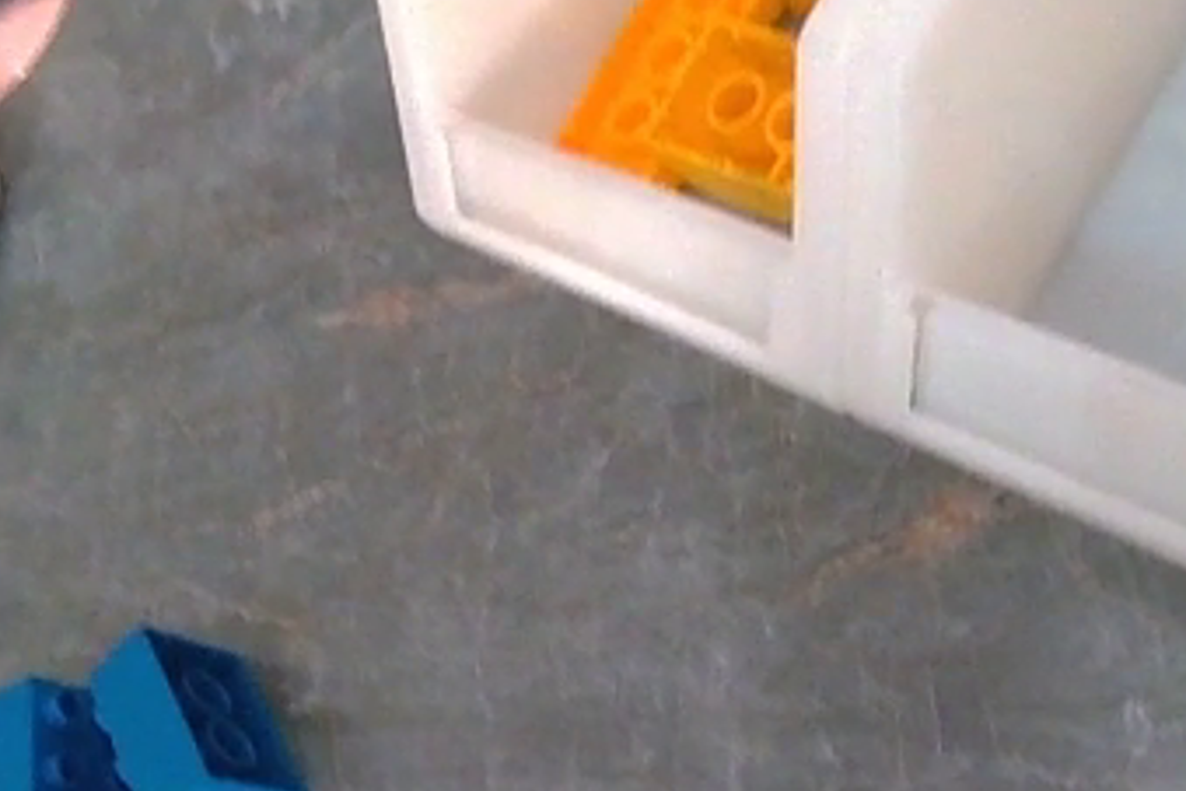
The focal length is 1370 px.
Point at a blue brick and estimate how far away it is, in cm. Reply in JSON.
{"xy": [204, 761], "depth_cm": 29.1}
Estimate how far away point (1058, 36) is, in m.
0.226
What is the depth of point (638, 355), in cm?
30.7
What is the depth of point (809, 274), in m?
0.231
